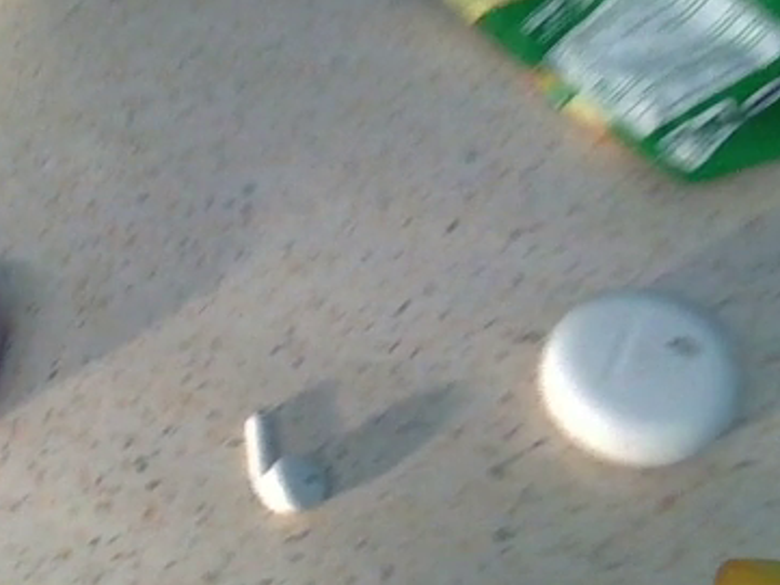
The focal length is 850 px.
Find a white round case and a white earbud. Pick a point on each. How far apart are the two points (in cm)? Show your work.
White round case: pixel (638, 378), depth: about 21.8 cm
White earbud: pixel (286, 467), depth: about 22.9 cm
Difference across the image: about 9.4 cm
Depth difference = 22.9 - 21.8 = 1.1 cm
Distance = sqrt(difference across the image^2 + depth difference^2) = sqrt(9.4^2 + 1.1^2) = 9.5 cm
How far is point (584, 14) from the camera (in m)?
0.301
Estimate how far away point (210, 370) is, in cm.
26.1
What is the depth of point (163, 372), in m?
0.263
